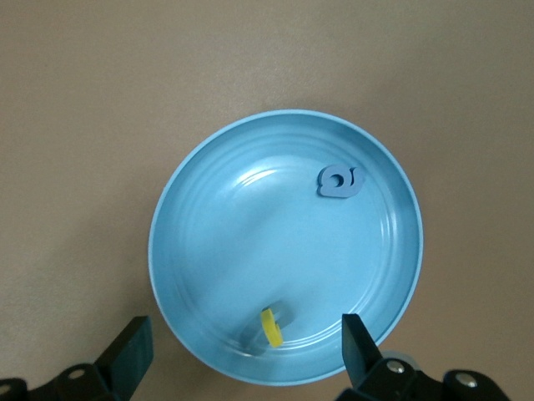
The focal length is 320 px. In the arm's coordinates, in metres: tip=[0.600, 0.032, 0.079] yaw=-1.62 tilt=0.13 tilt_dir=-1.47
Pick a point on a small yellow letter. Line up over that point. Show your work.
Small yellow letter: at (269, 326)
Where the gripper would land: (239, 270)
Error right in the image ≈ 0.021 m
Error up in the image ≈ -0.036 m
Image right, in the arm's axes = (cos(yaw), sin(yaw)) = (cos(-1.62), sin(-1.62)) = (-0.049, -0.999)
Image up, in the arm's axes = (-sin(yaw), cos(yaw)) = (0.999, -0.049)
Move = error right · image right + error up · image up = 0.021 · (-0.049, -0.999) + (-0.036) · (0.999, -0.049) = (-0.037, -0.019) m
Target = tip + move = (0.600, 0.032) + (-0.037, -0.019) = (0.563, 0.013) m
Length of the move = √((-0.037)² + (-0.019)²) = 0.042 m
Lined up before the move (within 0.02 m)? 0.042 ≥ 0.02, so no
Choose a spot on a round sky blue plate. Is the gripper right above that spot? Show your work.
Round sky blue plate: at (204, 259)
Where the gripper would land: (239, 270)
Error right in the image ≈ -0.025 m
Error up in the image ≈ 0.011 m
Image right, in the arm's axes = (cos(yaw), sin(yaw)) = (cos(-1.62), sin(-1.62)) = (-0.049, -0.999)
Image up, in the arm's axes = (-sin(yaw), cos(yaw)) = (0.999, -0.049)
Move = error right · image right + error up · image up = -0.025 · (-0.049, -0.999) + 0.011 · (0.999, -0.049) = (0.012, 0.024) m
Target = tip + move = (0.600, 0.032) + (0.012, 0.024) = (0.612, 0.056) m
Length of the move = √(0.012² + 0.024²) = 0.027 m
Lined up (within 0.02 m)? 0.027 ≥ 0.02, so no
